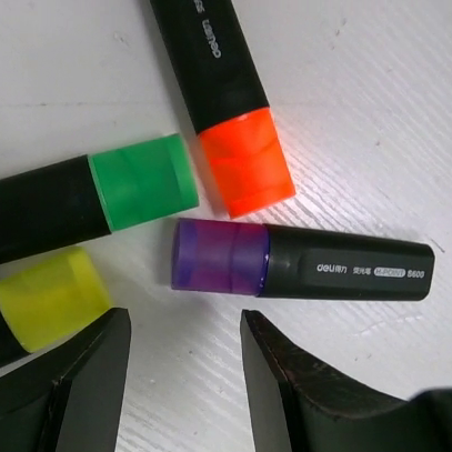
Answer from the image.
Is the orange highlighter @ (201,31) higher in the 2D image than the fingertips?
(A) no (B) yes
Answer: B
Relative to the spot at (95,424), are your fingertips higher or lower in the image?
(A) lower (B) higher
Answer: B
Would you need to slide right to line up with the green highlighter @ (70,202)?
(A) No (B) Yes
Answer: A
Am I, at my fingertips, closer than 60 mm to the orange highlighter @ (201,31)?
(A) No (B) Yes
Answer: A
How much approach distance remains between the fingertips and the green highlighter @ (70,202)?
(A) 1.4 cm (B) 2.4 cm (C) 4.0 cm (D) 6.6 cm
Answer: B
